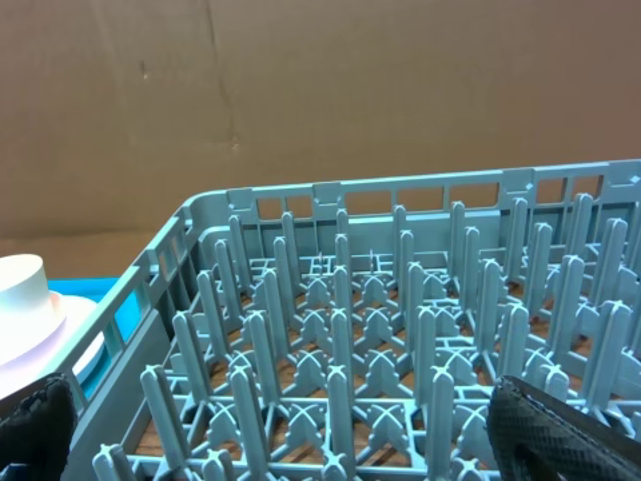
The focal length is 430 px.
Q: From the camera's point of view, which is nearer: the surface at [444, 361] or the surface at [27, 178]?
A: The surface at [444, 361]
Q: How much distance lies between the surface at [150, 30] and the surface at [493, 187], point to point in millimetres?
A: Around 446mm
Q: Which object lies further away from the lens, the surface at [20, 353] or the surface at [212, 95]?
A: The surface at [212, 95]
